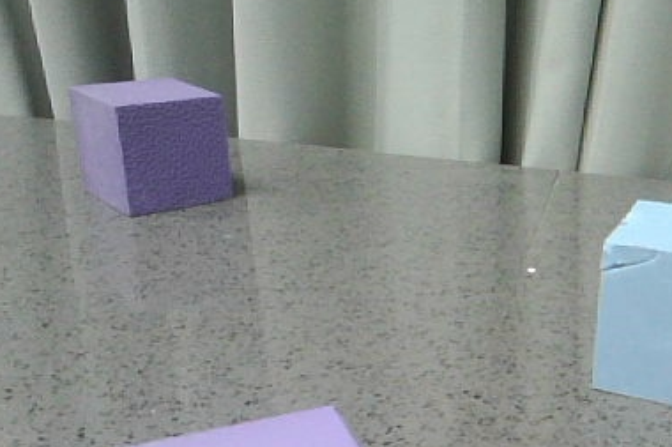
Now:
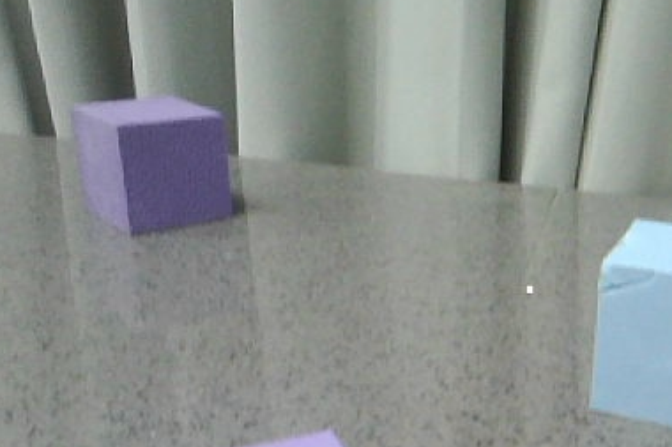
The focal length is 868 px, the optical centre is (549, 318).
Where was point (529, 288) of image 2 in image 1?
[531, 269]
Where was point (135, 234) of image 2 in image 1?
[134, 214]
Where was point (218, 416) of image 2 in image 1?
[219, 393]
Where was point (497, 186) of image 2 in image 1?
[499, 168]
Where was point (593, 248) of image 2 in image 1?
[595, 229]
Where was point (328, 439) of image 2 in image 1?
[329, 414]
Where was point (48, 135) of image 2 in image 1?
[47, 117]
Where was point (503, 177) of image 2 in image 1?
[504, 160]
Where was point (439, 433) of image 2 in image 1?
[440, 412]
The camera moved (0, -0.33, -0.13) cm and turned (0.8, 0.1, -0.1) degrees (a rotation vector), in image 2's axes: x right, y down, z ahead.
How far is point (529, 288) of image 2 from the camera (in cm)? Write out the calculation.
Same point in image 1: (531, 269)
Lens distortion: small
With the camera's turn undone = (531, 269) rotated by (-0.8, -0.1, 0.1) degrees = (530, 281)
Disparity in y = 281 - 288 = -7 px, too small to triangulate
Depth ≈ 44.7 cm
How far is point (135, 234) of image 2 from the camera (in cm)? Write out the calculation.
Same point in image 1: (134, 214)
Lens distortion: small
With the camera's turn undone = (134, 214) rotated by (-0.8, -0.1, 0.1) degrees = (133, 225)
Disparity in y = 225 - 234 = -9 px, too small to triangulate
Depth ≈ 47.7 cm
